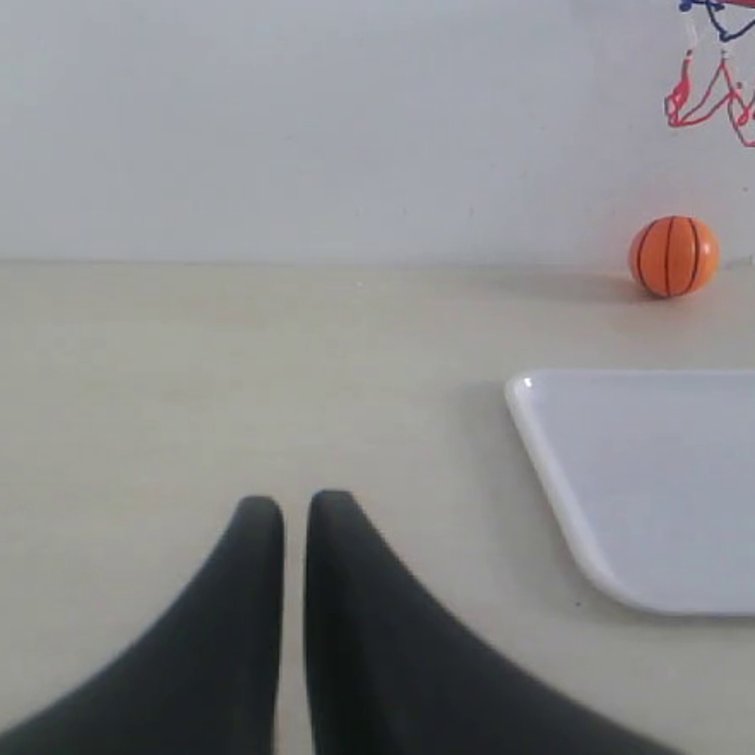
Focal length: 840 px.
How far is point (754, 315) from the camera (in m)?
0.63
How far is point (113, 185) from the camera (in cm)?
66.6
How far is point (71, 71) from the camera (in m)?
0.62
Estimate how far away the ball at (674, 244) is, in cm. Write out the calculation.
Real size ≈ 6.0 cm
Endpoints: (674, 216), (674, 297)
Size in the image = 297 − 216 = 81 px
Depth = focal length × real size ÷ size in the image = 840 × 6.0 ÷ 81 = 62.2 cm
